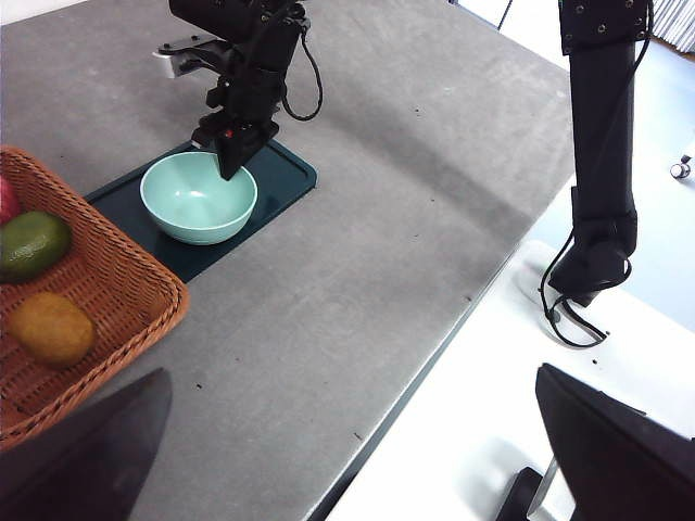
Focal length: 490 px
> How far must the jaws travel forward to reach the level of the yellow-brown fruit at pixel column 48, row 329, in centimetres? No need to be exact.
27 centimetres or so.
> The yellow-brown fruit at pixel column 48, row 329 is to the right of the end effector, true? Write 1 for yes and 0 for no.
0
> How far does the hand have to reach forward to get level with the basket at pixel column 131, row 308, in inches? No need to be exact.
Around 13 inches forward.
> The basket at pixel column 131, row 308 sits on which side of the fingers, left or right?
My answer: left.
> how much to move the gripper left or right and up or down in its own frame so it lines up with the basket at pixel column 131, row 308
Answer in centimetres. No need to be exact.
It's 23 centimetres left and 15 centimetres down.
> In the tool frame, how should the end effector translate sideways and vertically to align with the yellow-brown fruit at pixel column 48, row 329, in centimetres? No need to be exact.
Shift 26 centimetres left and 13 centimetres down.
